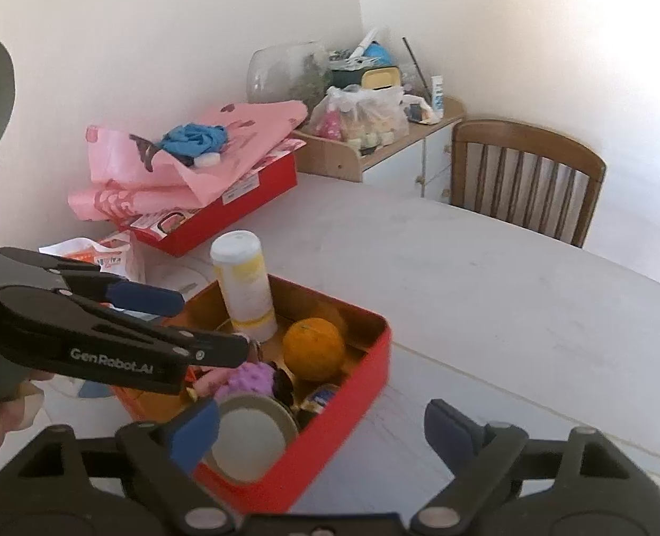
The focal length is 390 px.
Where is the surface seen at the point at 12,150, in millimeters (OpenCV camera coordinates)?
(-519, -215, 475)

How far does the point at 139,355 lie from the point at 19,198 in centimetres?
60.6

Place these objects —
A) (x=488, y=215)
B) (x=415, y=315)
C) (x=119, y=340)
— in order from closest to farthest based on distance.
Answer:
1. (x=119, y=340)
2. (x=415, y=315)
3. (x=488, y=215)

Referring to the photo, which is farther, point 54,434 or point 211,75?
point 211,75

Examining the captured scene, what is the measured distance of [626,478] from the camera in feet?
0.187

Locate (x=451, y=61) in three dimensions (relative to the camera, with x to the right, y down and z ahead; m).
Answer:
(0.358, -0.628, 1.030)

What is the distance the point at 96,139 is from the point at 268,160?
0.814 ft

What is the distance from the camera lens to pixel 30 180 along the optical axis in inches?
20.42

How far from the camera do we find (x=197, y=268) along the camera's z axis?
0.518 metres

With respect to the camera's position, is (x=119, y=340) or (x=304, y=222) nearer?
(x=119, y=340)

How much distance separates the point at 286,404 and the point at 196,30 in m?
0.764

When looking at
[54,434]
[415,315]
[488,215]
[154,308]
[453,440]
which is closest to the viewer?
[54,434]

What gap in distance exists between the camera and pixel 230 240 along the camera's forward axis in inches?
13.40

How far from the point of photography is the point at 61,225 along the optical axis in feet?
1.927

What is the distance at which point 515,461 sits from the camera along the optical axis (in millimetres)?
71

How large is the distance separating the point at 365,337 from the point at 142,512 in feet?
0.974

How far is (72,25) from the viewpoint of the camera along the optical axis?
1.557ft

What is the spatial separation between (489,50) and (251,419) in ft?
3.698

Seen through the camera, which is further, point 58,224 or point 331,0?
point 331,0

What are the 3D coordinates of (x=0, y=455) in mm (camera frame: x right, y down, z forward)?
(-348, 183, 267)

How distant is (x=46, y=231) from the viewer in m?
0.566

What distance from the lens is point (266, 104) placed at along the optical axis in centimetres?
66.2

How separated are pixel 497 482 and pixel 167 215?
1.458 feet
